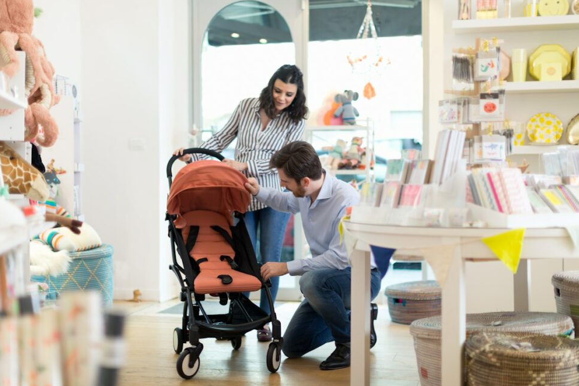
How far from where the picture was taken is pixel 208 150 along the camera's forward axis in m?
3.27

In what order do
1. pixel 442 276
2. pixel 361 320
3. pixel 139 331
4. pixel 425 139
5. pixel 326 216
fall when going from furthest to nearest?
pixel 425 139, pixel 139 331, pixel 326 216, pixel 361 320, pixel 442 276

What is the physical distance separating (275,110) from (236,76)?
1.70m

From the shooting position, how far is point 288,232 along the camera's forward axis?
507cm

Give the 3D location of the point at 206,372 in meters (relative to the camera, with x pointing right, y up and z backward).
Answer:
(-0.35, -0.77, -2.98)

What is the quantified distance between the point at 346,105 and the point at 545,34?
4.45 ft

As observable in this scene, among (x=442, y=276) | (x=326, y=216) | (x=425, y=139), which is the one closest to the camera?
(x=442, y=276)

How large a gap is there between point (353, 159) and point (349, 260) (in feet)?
7.37

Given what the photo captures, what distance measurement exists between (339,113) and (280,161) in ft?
6.40

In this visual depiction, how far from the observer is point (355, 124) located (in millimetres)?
4830

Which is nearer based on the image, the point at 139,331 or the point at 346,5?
the point at 139,331

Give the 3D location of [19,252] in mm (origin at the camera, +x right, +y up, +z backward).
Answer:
(-552, -122, -1427)

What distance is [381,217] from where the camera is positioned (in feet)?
7.16

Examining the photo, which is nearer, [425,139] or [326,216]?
[326,216]

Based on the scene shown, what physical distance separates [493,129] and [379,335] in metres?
1.55

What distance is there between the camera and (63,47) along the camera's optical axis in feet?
15.1

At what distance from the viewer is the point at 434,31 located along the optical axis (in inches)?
187

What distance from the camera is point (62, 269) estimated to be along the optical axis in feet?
12.5

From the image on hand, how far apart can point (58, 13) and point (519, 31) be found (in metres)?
2.89

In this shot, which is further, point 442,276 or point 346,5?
point 346,5

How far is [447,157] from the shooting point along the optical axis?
2142 mm

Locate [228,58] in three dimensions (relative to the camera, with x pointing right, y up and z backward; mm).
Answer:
(-451, 995, -5171)

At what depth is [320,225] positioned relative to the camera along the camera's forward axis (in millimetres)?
3117
